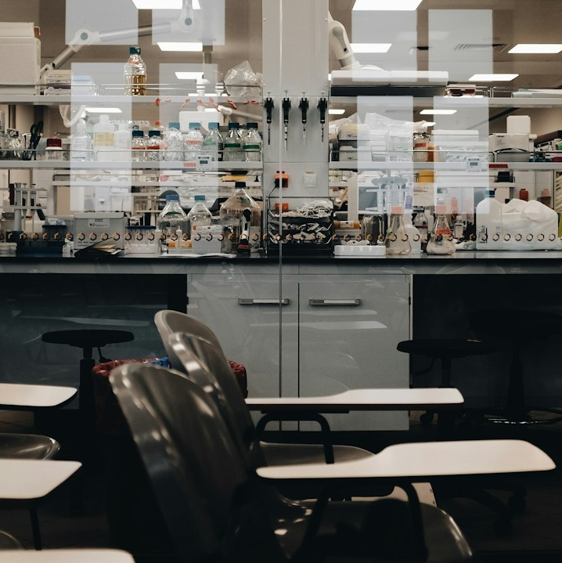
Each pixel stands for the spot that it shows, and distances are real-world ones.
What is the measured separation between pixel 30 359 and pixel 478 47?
2616 mm

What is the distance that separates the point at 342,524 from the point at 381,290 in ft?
5.31

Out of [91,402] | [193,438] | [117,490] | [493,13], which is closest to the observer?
[193,438]

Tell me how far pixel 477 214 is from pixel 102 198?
1.75m

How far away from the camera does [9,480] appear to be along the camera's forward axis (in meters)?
1.22

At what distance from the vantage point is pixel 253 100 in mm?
3642

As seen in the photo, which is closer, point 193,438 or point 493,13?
point 193,438

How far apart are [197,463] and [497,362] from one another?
246 centimetres

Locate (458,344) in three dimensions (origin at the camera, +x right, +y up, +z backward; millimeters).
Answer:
(716, -256, -3032)

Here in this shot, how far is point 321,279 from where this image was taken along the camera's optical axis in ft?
10.3

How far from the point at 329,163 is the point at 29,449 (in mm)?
2039

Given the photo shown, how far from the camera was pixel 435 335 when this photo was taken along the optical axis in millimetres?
3207

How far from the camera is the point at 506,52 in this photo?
147 inches

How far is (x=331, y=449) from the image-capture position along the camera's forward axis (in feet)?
6.02

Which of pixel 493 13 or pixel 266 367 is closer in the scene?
pixel 266 367

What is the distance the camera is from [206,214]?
3502 millimetres

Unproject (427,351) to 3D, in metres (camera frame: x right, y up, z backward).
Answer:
(0.59, -0.28, -3.03)

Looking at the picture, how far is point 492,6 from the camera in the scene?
3723mm

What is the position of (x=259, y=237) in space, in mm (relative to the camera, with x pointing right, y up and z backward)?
(-100, 205, -3527)

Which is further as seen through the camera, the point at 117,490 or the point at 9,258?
the point at 9,258

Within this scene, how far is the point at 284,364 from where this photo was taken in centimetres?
314

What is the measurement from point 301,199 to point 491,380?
121cm

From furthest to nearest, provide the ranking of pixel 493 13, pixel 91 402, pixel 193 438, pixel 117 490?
pixel 493 13 → pixel 91 402 → pixel 117 490 → pixel 193 438
